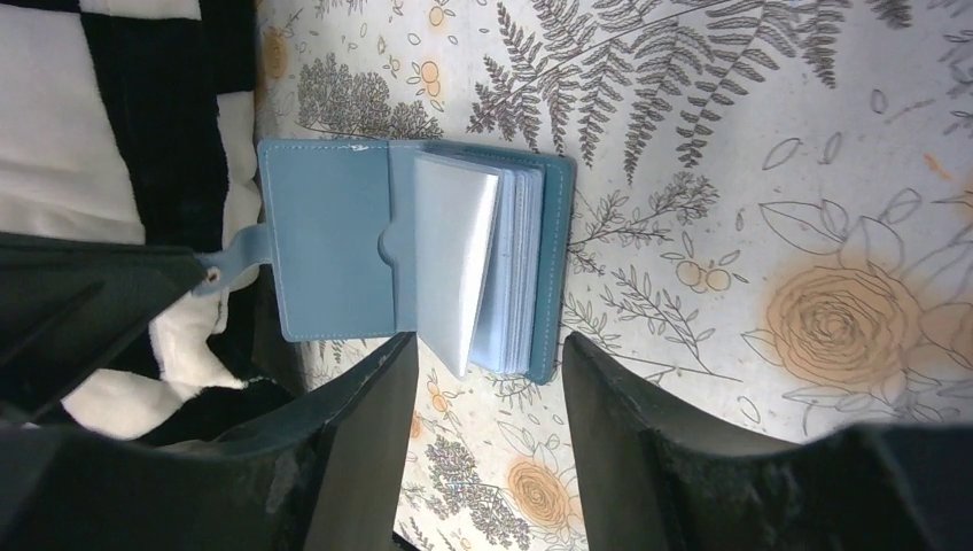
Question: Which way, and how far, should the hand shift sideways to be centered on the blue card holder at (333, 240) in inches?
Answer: 3.0 inches to the left.

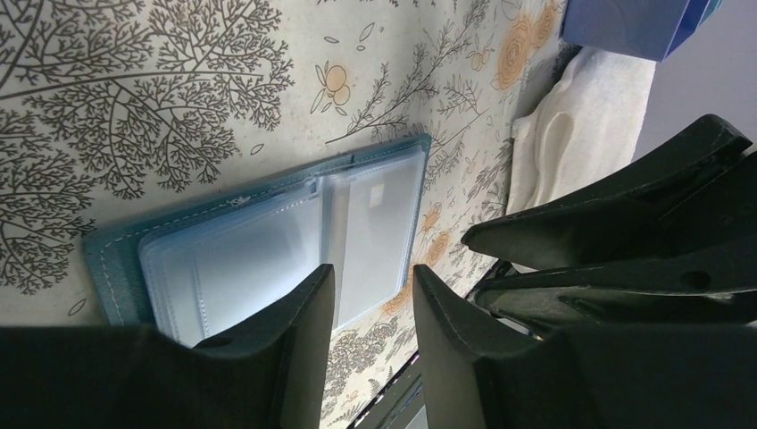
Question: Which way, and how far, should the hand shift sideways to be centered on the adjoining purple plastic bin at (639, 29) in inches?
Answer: 6.8 inches to the right.

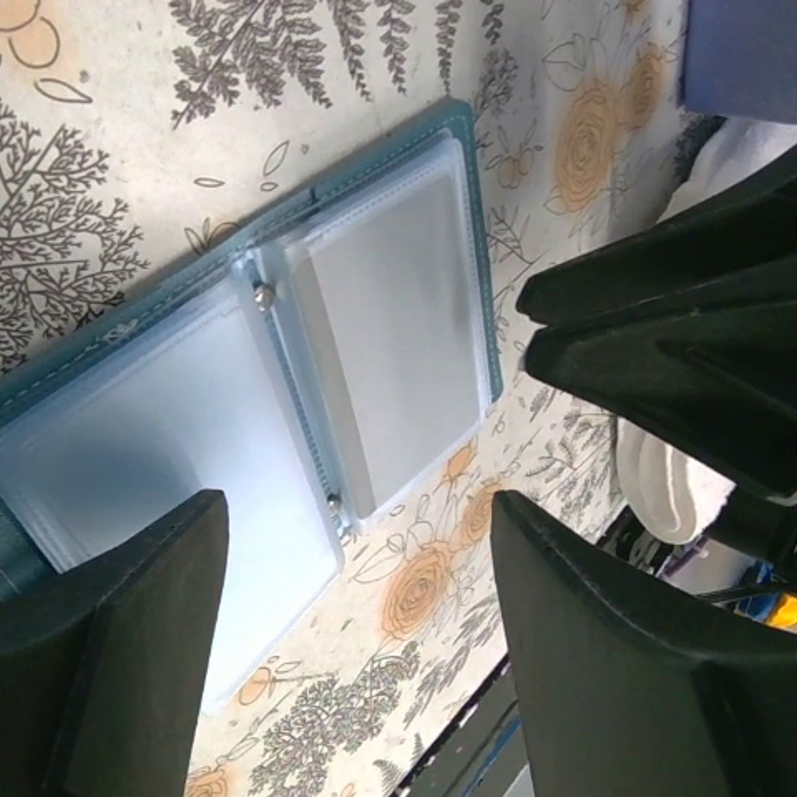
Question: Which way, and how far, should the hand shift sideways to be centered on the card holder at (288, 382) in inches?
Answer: 0.7 inches to the left.

